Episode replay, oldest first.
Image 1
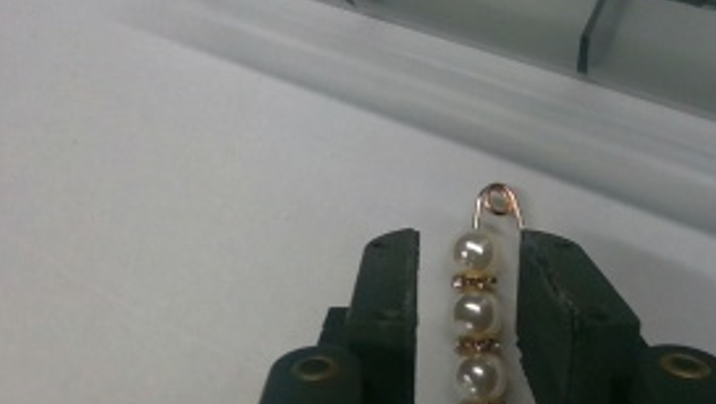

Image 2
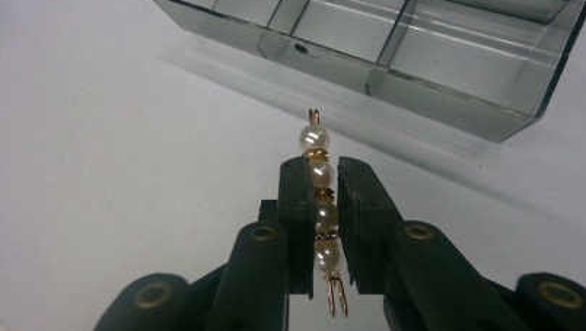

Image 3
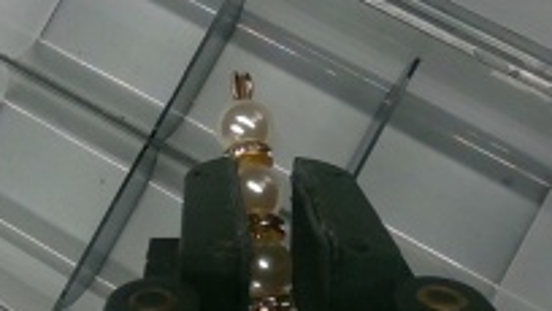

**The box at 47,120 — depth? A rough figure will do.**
196 mm

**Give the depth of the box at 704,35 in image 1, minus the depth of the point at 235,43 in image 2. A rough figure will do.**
-89 mm

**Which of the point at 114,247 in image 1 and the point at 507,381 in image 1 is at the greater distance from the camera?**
The point at 114,247 in image 1

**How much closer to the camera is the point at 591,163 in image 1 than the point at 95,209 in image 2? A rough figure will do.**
70 mm

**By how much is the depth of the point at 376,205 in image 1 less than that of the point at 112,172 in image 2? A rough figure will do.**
57 mm

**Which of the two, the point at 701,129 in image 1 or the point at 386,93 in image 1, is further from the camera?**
The point at 386,93 in image 1

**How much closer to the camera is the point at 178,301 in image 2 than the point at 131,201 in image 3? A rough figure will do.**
134 mm

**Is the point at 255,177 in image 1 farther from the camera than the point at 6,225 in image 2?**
No

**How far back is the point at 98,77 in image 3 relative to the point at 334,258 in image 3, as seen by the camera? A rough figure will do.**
120 mm

